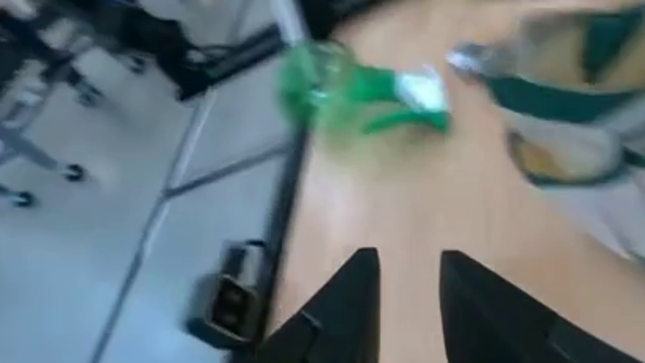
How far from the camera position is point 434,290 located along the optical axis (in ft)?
1.112

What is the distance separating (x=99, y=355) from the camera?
210.7 cm

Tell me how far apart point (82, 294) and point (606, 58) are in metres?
2.700

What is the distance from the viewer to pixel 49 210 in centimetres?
345.7

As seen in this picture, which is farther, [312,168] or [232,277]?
[312,168]

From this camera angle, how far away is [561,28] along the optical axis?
0.704 ft

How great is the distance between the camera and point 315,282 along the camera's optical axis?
41.2cm

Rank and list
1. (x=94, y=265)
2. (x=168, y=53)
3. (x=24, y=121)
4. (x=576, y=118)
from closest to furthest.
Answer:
(x=576, y=118) < (x=168, y=53) < (x=94, y=265) < (x=24, y=121)

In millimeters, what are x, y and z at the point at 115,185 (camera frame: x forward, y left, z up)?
(3129, 1223, -24)

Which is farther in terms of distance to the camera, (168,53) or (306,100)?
(168,53)

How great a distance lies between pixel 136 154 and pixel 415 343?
3.169 m

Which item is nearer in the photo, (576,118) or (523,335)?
(523,335)

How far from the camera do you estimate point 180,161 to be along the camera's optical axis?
9.250ft

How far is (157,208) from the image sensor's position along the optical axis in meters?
2.627

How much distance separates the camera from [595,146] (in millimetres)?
196

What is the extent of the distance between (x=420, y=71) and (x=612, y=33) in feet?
1.007

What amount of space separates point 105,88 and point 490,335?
15.922 feet

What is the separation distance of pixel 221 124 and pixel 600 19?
8.880 ft

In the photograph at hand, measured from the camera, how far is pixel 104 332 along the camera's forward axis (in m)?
2.197

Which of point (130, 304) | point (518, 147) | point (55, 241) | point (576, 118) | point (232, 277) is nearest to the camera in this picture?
point (576, 118)

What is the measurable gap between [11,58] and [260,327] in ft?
12.843

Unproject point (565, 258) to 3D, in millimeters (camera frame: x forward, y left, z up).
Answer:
(295, -148, -47)

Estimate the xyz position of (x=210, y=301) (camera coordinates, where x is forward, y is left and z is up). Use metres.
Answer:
(0.385, 0.082, -0.089)
